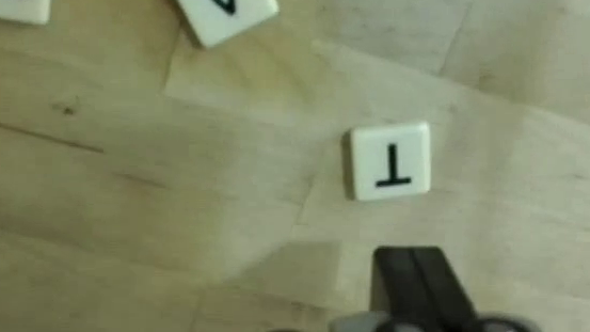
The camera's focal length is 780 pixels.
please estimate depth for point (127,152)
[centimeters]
18.8 centimeters
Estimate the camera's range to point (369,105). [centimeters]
18.9 centimeters
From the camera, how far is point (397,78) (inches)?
7.4 inches
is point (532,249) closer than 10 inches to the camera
yes
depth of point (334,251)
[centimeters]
20.5 centimeters
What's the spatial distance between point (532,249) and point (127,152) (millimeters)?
109 millimeters
